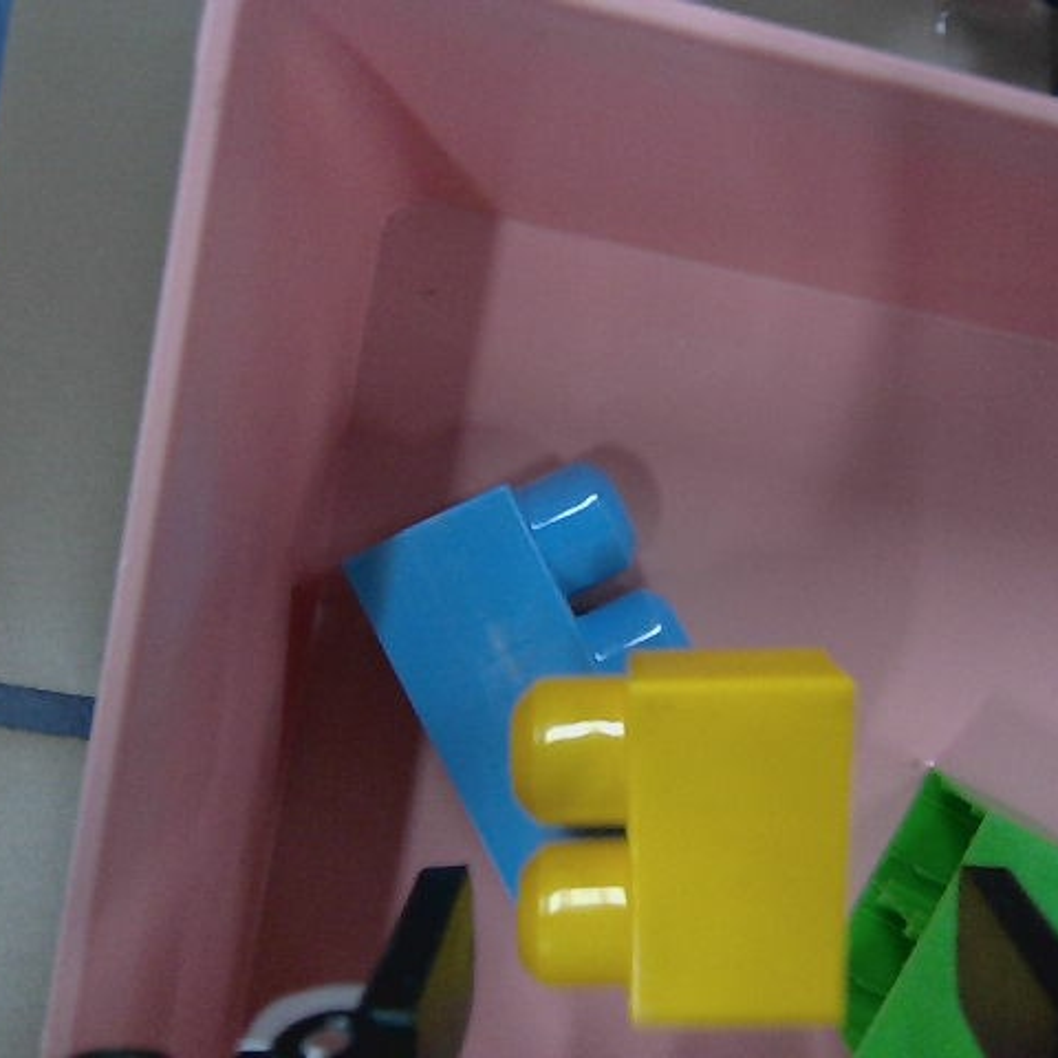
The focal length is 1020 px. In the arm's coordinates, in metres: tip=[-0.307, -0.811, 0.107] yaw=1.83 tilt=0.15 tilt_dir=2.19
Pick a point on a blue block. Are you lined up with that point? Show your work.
Blue block: pixel (468, 594)
Spot straight below the gripper: (726, 898)
Offset right in the image ≈ -0.041 m
Offset up in the image ≈ 0.043 m
Image right, in the arm's axes = (cos(yaw), sin(yaw)) = (cos(1.83), sin(1.83)) = (-0.256, 0.967)
Image up, in the arm's axes = (-sin(yaw), cos(yaw)) = (-0.967, -0.256)
Move = offset right × image right + offset up × image up = -0.041 × (-0.256, 0.967) + 0.043 × (-0.967, -0.256) = (-0.031, -0.051) m
Goal = tip + move = (-0.307, -0.811) + (-0.031, -0.051) = (-0.338, -0.862) m
Length of the move = √((-0.031)² + (-0.051)²) = 0.060 m
Lined up (within 0.02 m)? 0.060 ≥ 0.02, so no
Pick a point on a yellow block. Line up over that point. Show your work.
Yellow block: pixel (708, 750)
Spot straight below the gripper: (726, 898)
Offset right in the image ≈ -0.004 m
Offset up in the image ≈ 0.025 m
Image right, in the arm's axes = (cos(yaw), sin(yaw)) = (cos(1.83), sin(1.83)) = (-0.256, 0.967)
Image up, in the arm's axes = (-sin(yaw), cos(yaw)) = (-0.967, -0.256)
Move = offset right × image right + offset up × image up = -0.004 × (-0.256, 0.967) + 0.025 × (-0.967, -0.256) = (-0.023, -0.010) m
Goal = tip + move = (-0.307, -0.811) + (-0.023, -0.010) = (-0.330, -0.821) m
Length of the move = √((-0.023)² + (-0.010)²) = 0.025 m
Lined up already (within 0.02 m)? 0.025 ≥ 0.02, so no
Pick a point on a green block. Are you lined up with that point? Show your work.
Green block: pixel (902, 1001)
Spot straight below the gripper: (726, 898)
Offset right in the image ≈ 0.055 m
Offset up in the image ≈ -0.055 m
Image right, in the arm's axes = (cos(yaw), sin(yaw)) = (cos(1.83), sin(1.83)) = (-0.256, 0.967)
Image up, in the arm's axes = (-sin(yaw), cos(yaw)) = (-0.967, -0.256)
Move = offset right × image right + offset up × image up = 0.055 × (-0.256, 0.967) + (-0.055) × (-0.967, -0.256) = (0.039, 0.067) m
Goal = tip + move = (-0.307, -0.811) + (0.039, 0.067) = (-0.268, -0.744) m
Length of the move = √(0.039² + 0.067²) = 0.078 m
Lined up (within 0.02 m)? 0.078 ≥ 0.02, so no
